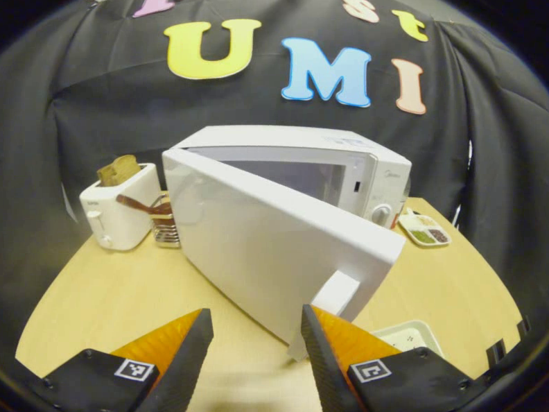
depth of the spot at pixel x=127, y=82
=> Around 56.0 cm.
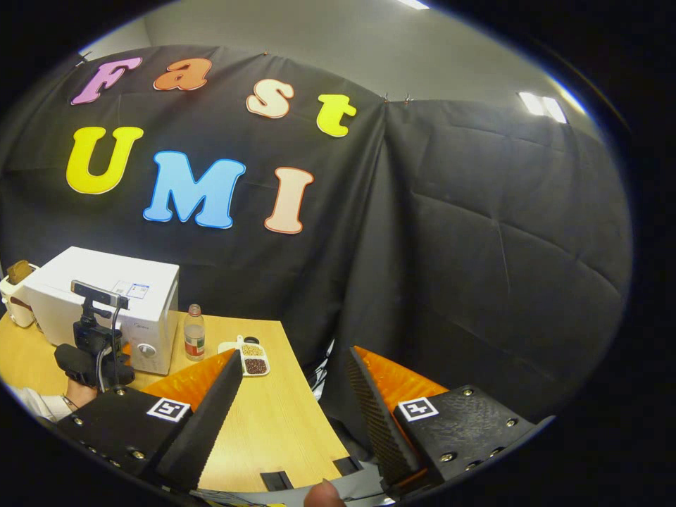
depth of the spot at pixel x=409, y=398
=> Around 8.2 cm.
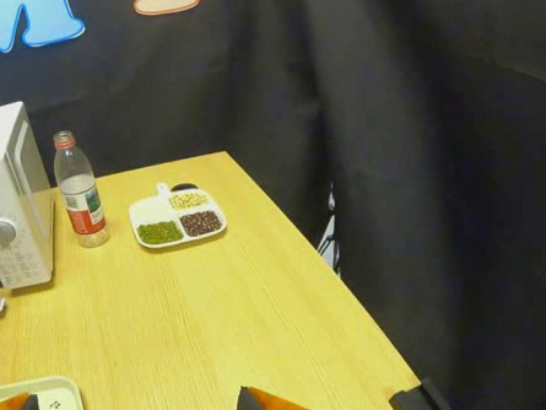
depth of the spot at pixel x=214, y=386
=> Around 39.4 cm.
